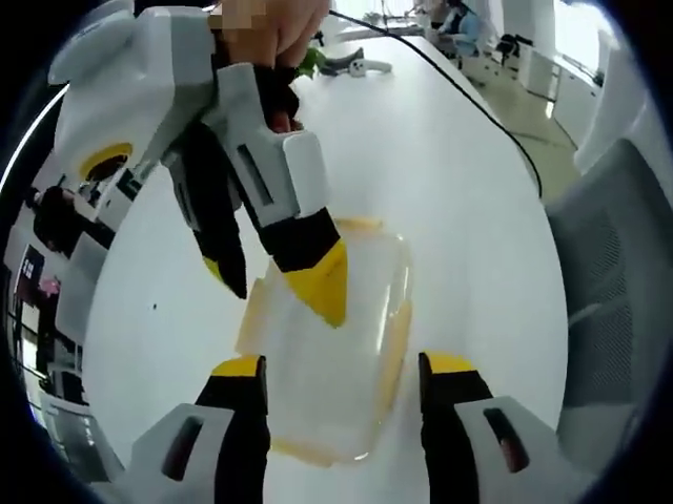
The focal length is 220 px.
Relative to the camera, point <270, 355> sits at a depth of 20.8cm.
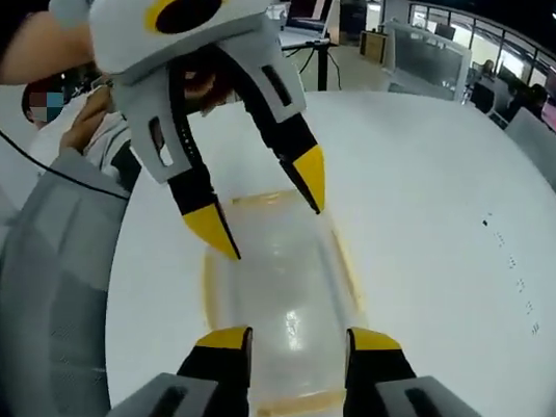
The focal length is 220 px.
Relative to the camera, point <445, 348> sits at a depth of 14.6cm.
